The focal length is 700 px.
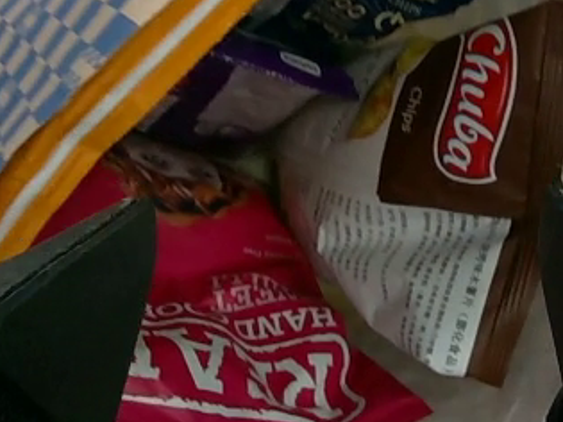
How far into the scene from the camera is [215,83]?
36.5 centimetres

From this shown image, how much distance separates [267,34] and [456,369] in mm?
191

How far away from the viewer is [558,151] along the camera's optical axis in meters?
0.27

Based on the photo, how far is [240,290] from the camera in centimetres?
37.0

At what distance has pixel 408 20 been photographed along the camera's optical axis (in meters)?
0.31

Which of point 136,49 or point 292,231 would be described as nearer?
point 136,49

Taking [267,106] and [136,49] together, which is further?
[267,106]

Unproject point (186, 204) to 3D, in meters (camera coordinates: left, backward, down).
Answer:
(0.050, -0.392, -0.004)

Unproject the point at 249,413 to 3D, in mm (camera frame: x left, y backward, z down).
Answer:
(12, -300, 82)

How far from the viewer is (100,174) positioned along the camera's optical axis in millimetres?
373

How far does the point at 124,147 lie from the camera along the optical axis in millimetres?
395

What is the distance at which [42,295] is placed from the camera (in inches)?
4.27

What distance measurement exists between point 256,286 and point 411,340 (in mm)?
97

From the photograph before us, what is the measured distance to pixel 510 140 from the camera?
0.900ft

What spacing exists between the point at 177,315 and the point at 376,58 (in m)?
0.16

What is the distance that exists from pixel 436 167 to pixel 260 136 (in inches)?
5.78

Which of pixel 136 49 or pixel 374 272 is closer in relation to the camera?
pixel 136 49

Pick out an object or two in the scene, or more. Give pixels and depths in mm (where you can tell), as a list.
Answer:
- purple packet (242, 83): 368 mm
- blue-and-white checkered paper bag (63, 20)
- pink-red glossy packet (242, 367): 317 mm
